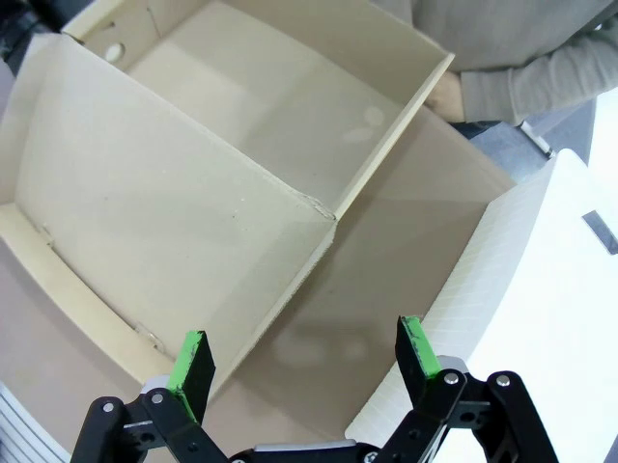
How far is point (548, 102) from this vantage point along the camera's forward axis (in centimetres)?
37.4

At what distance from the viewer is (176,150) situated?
9.58 inches

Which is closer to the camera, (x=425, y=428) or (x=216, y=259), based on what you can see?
(x=425, y=428)

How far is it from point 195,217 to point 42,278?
193mm

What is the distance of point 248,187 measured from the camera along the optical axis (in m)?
0.237

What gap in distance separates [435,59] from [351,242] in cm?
21.1

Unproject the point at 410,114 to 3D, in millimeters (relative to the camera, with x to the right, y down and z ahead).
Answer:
(82, -102, 264)

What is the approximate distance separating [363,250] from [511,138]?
4.913ft

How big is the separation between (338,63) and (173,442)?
16.43 inches

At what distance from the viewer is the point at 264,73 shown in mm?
381

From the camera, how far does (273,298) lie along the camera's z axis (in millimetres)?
253

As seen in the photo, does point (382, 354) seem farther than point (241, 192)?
Yes

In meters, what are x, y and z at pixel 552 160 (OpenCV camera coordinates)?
(0.226, -0.073, 0.264)

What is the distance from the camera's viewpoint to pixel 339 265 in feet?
1.161

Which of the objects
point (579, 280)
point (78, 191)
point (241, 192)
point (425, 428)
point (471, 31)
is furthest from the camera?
point (471, 31)

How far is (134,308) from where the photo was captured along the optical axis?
1.001 feet

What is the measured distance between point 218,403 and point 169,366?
6.2cm

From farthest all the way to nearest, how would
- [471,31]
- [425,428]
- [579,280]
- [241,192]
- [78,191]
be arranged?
[471,31] > [579,280] > [78,191] > [241,192] > [425,428]

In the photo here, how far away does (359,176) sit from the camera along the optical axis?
0.248 m

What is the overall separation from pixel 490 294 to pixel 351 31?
301 millimetres

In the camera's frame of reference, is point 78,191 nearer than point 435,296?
Yes

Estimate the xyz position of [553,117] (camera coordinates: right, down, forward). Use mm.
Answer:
(1150, -578, 1293)

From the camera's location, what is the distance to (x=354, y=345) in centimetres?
34.1
